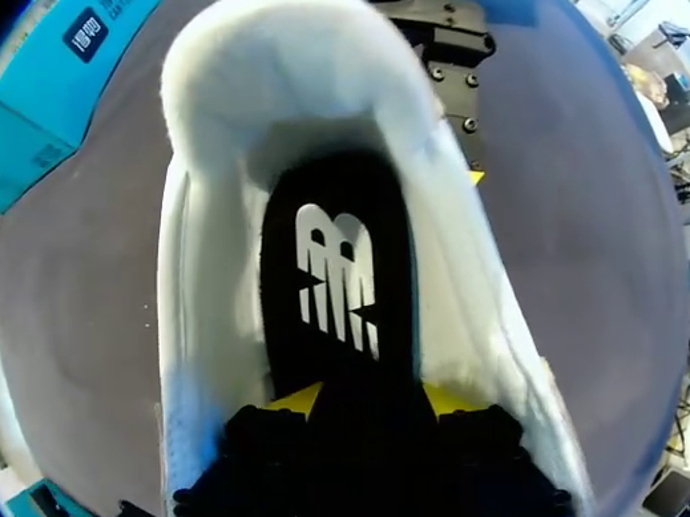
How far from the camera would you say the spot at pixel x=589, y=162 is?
15.0 centimeters
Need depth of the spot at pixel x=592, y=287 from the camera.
13.8 centimeters
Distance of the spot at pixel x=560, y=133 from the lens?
15.2 centimeters
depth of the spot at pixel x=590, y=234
14.3 centimeters
